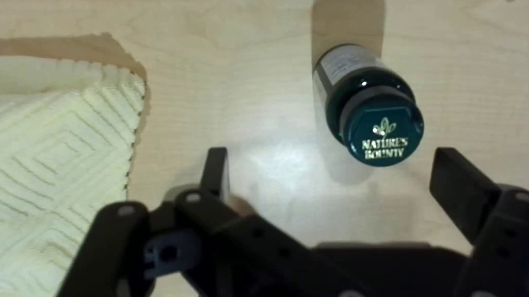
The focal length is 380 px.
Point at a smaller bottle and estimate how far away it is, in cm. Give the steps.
Location: (374, 120)
Opposite edges: (333, 135), (397, 75)
Span in the image = √((397 − 333)² + (135 − 75)²) = 88 px
Actual span ≈ 4.6 cm
Distance = focal length × actual span ÷ span in the image = 380 × 4.6 ÷ 88 = 19.9 cm
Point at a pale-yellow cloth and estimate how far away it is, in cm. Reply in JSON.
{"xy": [35, 116], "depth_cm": 24.3}
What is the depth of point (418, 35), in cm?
27.4
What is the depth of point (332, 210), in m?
0.336
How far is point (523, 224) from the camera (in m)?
0.097
